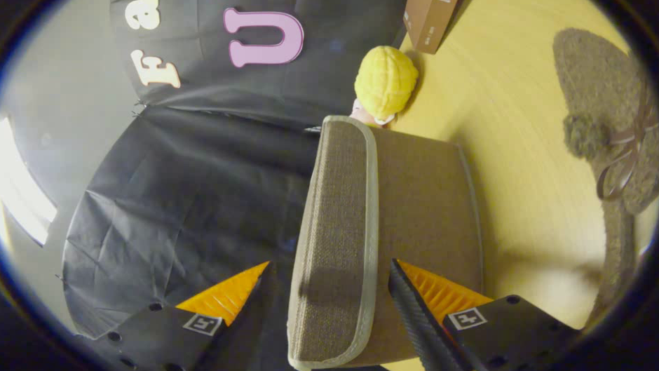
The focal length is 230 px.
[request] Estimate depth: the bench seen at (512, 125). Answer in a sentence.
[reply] The estimated depth of the bench seen at (512, 125) from the camera is 17.9 cm.
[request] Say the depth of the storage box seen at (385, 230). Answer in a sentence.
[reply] Measured from the camera, the storage box seen at (385, 230) is 17.2 cm away.
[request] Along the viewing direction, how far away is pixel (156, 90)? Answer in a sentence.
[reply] The camera sees pixel (156, 90) at a depth of 89.5 cm.
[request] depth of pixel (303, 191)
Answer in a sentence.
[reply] Seen from the camera, pixel (303, 191) lies at a depth of 89.4 cm.
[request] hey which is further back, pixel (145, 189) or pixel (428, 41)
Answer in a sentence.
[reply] Looking at pixel (145, 189) and pixel (428, 41), the one further back is pixel (145, 189).
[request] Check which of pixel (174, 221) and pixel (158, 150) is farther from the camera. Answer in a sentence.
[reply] Of pixel (174, 221) and pixel (158, 150), the camera is farther from pixel (158, 150).
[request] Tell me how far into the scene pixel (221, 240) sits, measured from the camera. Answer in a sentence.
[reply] The image puts pixel (221, 240) at a depth of 76.7 cm.
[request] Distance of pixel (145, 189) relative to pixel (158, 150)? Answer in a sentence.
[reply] Going straight from pixel (158, 150) to pixel (145, 189) covers 25.0 cm.
